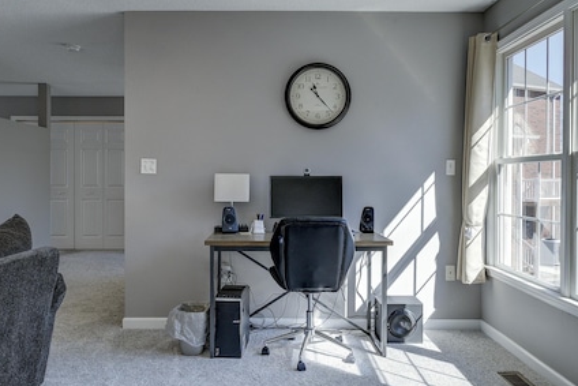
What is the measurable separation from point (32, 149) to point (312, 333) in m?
4.62

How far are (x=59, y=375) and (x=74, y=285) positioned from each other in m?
2.38

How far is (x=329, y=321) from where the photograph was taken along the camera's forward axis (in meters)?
3.48

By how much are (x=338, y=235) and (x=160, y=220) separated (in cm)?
150

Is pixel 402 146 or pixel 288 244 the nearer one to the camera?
pixel 288 244

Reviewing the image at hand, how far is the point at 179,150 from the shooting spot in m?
3.42

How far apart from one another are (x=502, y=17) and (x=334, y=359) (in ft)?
8.63

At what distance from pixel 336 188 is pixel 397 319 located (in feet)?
3.32

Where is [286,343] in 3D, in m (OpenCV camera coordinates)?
(-0.02, 1.06, 3.14)

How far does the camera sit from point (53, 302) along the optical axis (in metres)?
2.32

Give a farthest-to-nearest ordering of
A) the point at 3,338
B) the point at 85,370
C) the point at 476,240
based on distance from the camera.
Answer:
the point at 476,240, the point at 85,370, the point at 3,338

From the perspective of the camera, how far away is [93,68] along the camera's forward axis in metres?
5.12

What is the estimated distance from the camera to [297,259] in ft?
8.89

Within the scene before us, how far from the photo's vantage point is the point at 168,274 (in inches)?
135

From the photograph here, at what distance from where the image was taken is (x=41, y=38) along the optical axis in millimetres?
4026

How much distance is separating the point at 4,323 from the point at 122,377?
0.86 meters

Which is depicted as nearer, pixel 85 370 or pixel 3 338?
pixel 3 338

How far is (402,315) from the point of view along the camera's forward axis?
10.3 ft

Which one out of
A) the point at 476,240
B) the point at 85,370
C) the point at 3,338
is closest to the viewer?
the point at 3,338

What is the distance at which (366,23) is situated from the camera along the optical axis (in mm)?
3462

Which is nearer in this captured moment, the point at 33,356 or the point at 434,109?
the point at 33,356

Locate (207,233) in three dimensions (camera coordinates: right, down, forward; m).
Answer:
(-0.64, 0.32, 3.45)

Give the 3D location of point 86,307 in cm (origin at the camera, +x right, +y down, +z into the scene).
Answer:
(-183, 103, 394)
